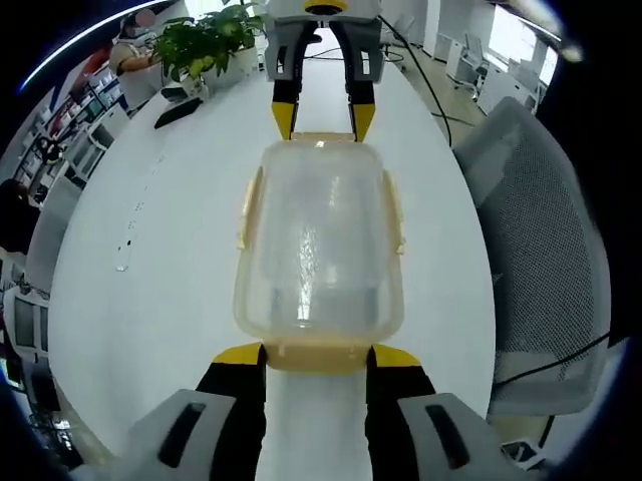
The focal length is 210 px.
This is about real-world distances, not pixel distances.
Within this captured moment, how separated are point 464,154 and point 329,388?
0.416 m

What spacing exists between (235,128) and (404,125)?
1.098 ft

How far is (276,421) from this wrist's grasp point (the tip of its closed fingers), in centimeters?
15.1

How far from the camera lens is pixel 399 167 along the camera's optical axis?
0.287 m

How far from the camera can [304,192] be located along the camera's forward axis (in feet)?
0.627

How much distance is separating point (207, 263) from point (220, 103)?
0.459 m

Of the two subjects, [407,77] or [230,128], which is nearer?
[230,128]

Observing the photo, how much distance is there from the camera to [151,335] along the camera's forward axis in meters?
0.211

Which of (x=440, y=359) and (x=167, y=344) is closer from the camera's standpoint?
(x=440, y=359)

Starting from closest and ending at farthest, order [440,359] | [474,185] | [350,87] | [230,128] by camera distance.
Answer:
[350,87], [440,359], [474,185], [230,128]

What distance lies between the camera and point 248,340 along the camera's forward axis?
0.208 meters

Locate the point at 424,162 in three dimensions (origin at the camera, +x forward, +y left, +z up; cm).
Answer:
(29.1, -17.2, 13.7)

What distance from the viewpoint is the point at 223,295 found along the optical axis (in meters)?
0.229

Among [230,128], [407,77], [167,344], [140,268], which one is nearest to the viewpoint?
[167,344]

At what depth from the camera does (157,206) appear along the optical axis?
0.972 ft

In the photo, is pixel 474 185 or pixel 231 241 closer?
pixel 231 241

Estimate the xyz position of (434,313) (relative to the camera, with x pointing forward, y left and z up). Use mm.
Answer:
(206, -132, -74)

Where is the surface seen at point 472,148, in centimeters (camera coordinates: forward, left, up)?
(26.7, -27.2, 17.4)

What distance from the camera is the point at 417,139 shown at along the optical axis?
0.315 metres

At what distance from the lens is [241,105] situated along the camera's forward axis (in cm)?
40.1

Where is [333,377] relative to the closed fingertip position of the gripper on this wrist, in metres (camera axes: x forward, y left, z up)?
(0.064, -0.018, -0.082)

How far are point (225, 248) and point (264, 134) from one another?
0.735 feet

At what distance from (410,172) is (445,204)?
0.071 m

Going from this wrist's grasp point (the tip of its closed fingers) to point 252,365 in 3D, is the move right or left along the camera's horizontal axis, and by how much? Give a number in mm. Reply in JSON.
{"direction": "left", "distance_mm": 28}

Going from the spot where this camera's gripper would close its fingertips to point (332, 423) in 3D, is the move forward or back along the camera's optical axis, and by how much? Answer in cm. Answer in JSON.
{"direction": "forward", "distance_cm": 4.2}

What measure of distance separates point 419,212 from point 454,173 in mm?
122

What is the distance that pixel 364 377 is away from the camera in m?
0.185
